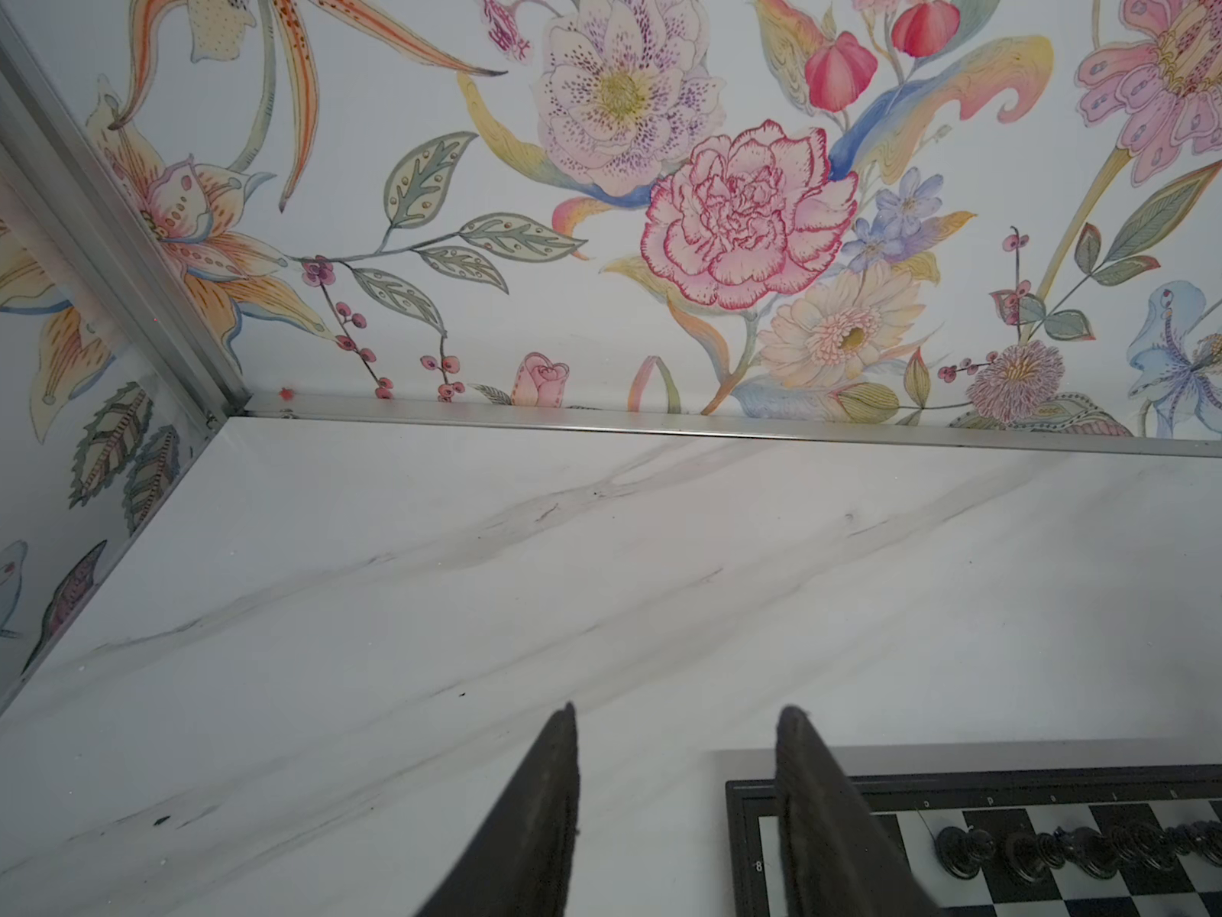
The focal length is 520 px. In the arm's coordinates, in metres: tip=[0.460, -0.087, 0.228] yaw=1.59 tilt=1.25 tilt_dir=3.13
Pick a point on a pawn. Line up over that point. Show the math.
Pawn: at (963, 848)
Where the gripper would land: (633, 898)
Gap right in the picture ≈ 0.156 m
Gap up in the picture ≈ 0.013 m
Picture right, in the arm's axes = (cos(yaw), sin(yaw)) = (cos(1.59), sin(1.59)) = (-0.019, 1.000)
Picture up, in the arm's axes = (-sin(yaw), cos(yaw)) = (-1.000, -0.019)
Move = gap right * picture right + gap up * picture up = 0.156 * (-0.019, 1.000) + 0.013 * (-1.000, -0.019) = (-0.016, 0.156) m
Target = tip + move = (0.460, -0.087) + (-0.016, 0.156) = (0.444, 0.069) m
Length of the move = sqrt((-0.016)^2 + 0.156^2) = 0.157 m
Lined up before moving (within 0.02 m)? 0.157 >= 0.02, so no
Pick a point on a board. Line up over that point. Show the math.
Board: at (1009, 800)
Where the gripper would land: (633, 898)
Gap right in the picture ≈ 0.195 m
Gap up in the picture ≈ 0.034 m
Picture right, in the arm's axes = (cos(yaw), sin(yaw)) = (cos(1.59), sin(1.59)) = (-0.019, 1.000)
Picture up, in the arm's axes = (-sin(yaw), cos(yaw)) = (-1.000, -0.019)
Move = gap right * picture right + gap up * picture up = 0.195 * (-0.019, 1.000) + 0.034 * (-1.000, -0.019) = (-0.038, 0.194) m
Target = tip + move = (0.460, -0.087) + (-0.038, 0.194) = (0.422, 0.107) m
Length of the move = sqrt((-0.038)^2 + 0.194^2) = 0.198 m
Lined up before moving (within 0.02 m)? 0.198 >= 0.02, so no
